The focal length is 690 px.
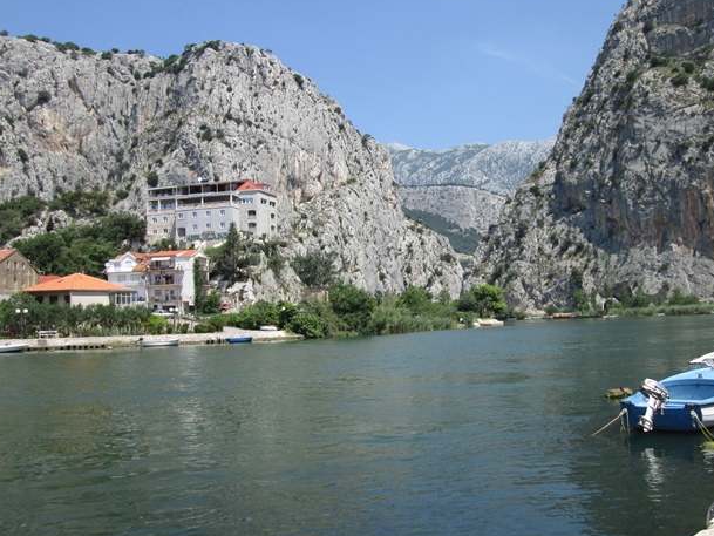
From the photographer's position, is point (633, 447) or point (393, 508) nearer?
point (393, 508)

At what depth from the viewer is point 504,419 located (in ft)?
82.8

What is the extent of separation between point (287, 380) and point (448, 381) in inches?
368

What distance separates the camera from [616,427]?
22938 millimetres

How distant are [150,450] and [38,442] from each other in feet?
14.7

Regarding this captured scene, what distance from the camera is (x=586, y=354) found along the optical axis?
4909 centimetres

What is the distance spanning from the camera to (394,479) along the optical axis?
1759 centimetres

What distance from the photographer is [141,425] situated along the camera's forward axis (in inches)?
1039

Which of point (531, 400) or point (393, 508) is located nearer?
point (393, 508)

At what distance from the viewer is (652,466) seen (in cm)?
1799

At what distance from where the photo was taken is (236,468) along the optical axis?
1920 centimetres

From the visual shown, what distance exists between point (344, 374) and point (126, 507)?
26182 millimetres

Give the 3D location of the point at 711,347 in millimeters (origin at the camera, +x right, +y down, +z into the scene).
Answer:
(24522, 5529, 46968)

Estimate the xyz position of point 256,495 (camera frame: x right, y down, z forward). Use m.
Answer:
(-2.41, 5.44, 16.43)

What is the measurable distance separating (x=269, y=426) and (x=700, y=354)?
1182 inches

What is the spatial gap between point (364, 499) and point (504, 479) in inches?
151

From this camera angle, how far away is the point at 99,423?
26.8 m

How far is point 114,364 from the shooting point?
5403 centimetres

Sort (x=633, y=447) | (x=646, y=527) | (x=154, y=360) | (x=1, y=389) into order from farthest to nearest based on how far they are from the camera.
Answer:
1. (x=154, y=360)
2. (x=1, y=389)
3. (x=633, y=447)
4. (x=646, y=527)

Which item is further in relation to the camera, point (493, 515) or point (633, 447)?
point (633, 447)

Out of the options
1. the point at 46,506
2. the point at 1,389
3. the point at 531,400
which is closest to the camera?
the point at 46,506

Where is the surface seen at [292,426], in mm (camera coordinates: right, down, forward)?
(-2375, 5846, 25365)

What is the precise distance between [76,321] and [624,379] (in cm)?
6274
